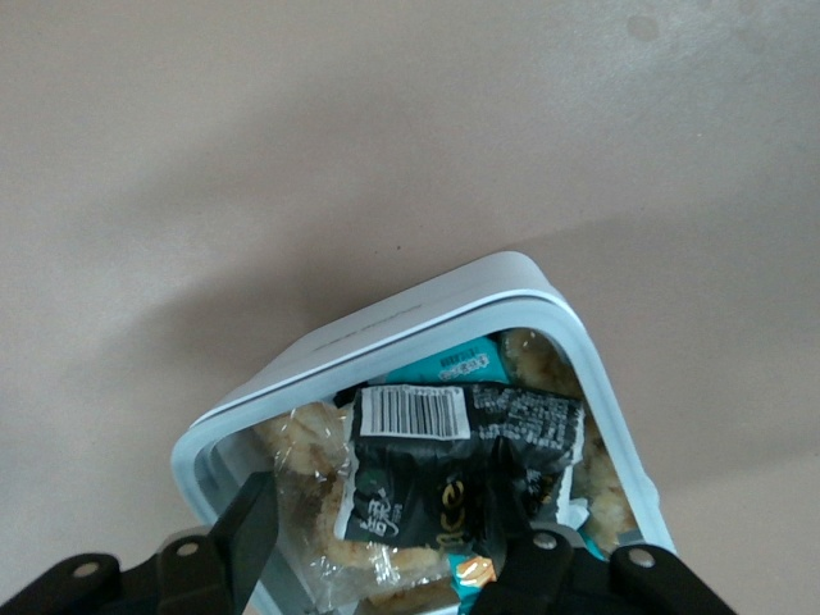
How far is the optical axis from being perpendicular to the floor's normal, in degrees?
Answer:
72
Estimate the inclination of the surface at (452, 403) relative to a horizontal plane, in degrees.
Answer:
55
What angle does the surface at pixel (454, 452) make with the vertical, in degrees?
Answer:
84
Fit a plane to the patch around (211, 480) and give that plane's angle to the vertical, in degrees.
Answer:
16
